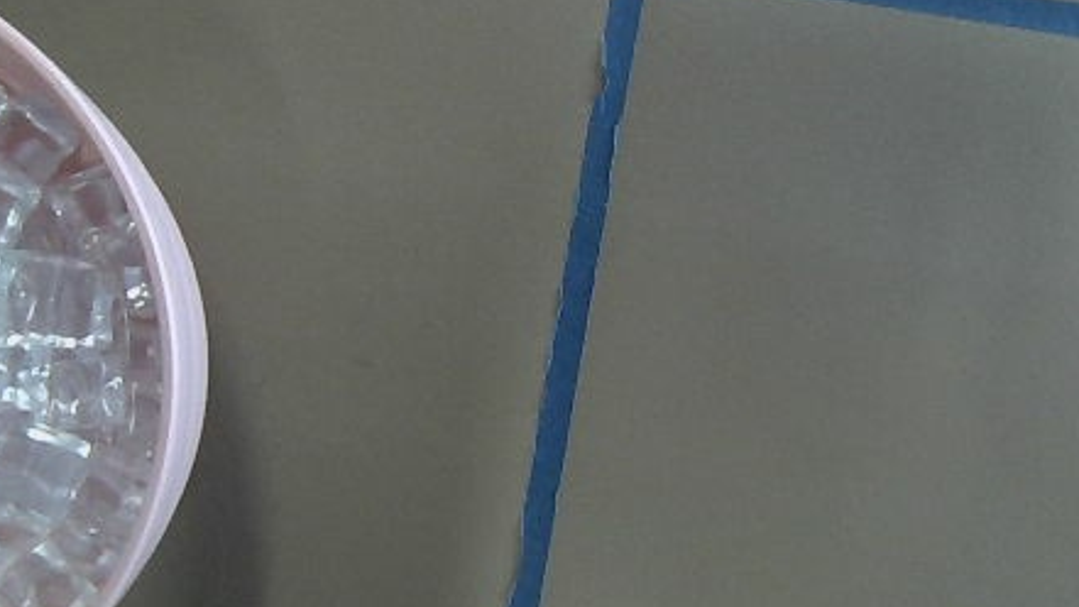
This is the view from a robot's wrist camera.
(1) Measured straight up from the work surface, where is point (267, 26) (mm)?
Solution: 0
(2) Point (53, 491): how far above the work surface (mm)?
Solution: 57
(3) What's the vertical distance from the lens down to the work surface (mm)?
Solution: 352
